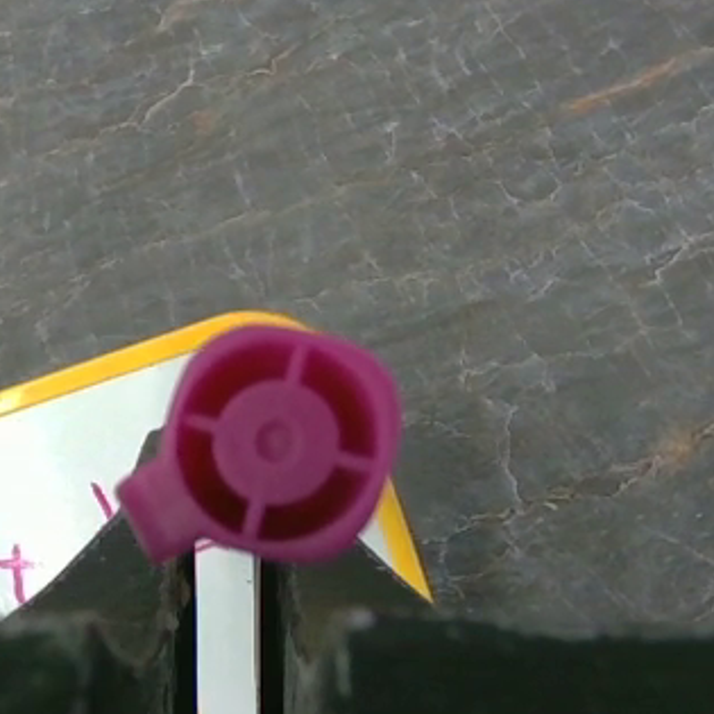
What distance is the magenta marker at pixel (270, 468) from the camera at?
About 7.0cm.
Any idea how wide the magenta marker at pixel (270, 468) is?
About 1.9cm.
